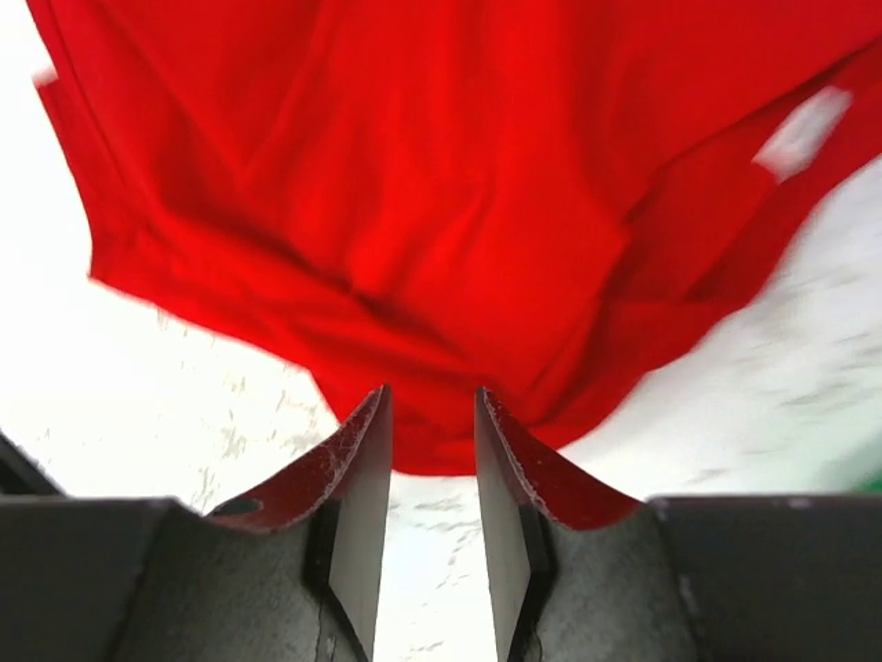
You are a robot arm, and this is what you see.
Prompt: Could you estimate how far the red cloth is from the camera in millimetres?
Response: 243

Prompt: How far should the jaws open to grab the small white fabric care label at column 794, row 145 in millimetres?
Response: 19

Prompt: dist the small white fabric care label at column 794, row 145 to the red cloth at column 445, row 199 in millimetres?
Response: 147

